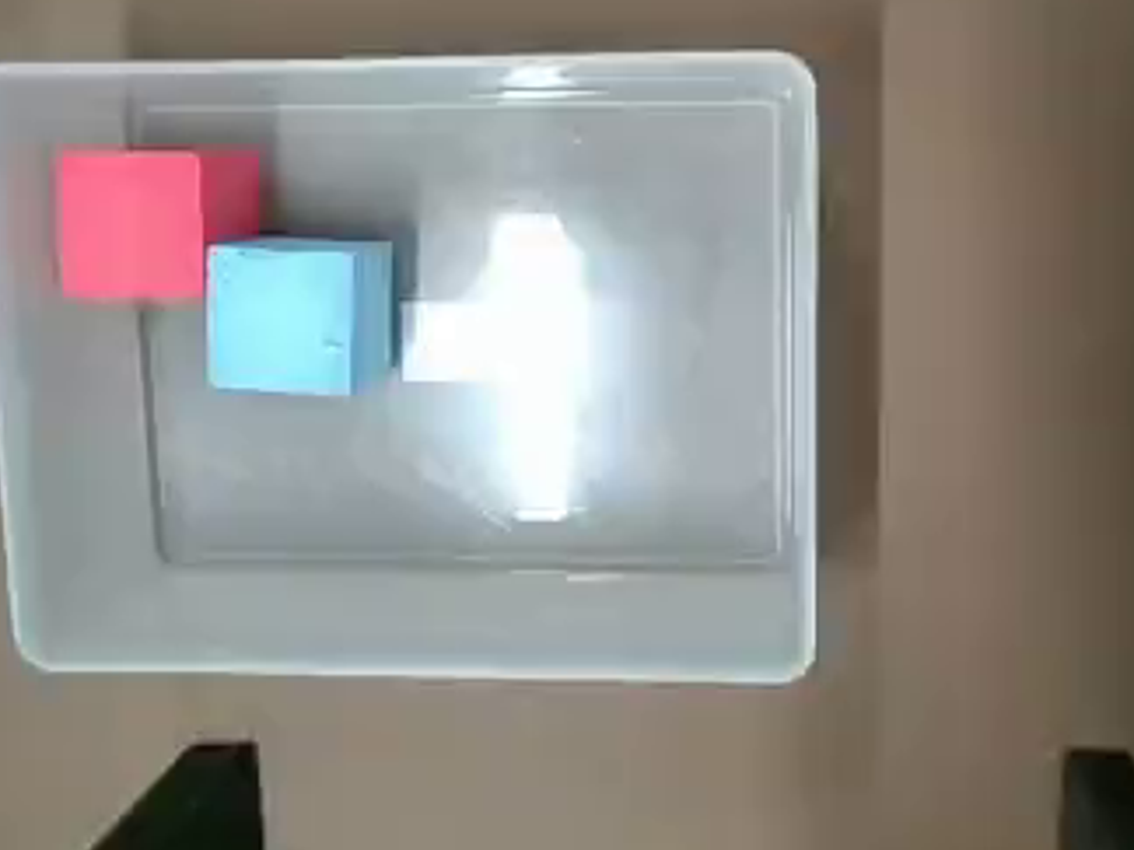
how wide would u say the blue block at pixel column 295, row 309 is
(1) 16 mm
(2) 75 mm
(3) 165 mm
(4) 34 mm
2
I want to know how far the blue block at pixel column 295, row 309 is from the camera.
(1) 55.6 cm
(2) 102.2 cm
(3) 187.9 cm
1
